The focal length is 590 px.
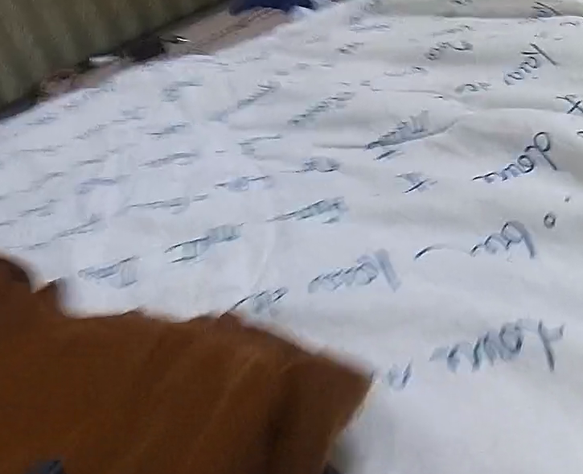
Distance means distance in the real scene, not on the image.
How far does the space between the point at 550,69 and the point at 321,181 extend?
17.2 cm

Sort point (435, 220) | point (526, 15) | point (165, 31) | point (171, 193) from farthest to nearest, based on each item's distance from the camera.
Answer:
point (165, 31)
point (526, 15)
point (171, 193)
point (435, 220)

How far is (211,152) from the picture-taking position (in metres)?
0.432

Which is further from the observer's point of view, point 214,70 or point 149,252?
point 214,70

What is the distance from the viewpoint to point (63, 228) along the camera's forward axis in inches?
15.84

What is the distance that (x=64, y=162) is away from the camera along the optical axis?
1.735 feet

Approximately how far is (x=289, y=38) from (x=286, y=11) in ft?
1.638

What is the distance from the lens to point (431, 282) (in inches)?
9.50

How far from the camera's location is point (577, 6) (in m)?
0.433

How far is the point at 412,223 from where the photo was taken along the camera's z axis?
279 millimetres

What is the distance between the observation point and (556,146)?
0.279m

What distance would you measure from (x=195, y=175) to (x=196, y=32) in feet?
2.814

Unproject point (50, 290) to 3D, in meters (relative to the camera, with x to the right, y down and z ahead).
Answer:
(-0.130, 0.028, 0.307)

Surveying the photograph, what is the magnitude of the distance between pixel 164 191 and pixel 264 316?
0.177m

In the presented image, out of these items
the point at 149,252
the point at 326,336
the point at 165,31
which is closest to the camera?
the point at 326,336

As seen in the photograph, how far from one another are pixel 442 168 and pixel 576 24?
0.706ft

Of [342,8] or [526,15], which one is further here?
[342,8]

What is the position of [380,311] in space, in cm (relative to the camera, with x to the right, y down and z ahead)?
(3.6, 2.9, 23.7)

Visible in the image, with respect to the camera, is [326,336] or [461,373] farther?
[326,336]

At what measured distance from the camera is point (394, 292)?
244 millimetres

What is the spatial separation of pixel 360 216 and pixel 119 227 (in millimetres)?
163

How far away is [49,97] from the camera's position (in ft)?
3.787

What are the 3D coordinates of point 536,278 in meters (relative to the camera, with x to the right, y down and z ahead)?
(0.096, 0.013, 0.221)
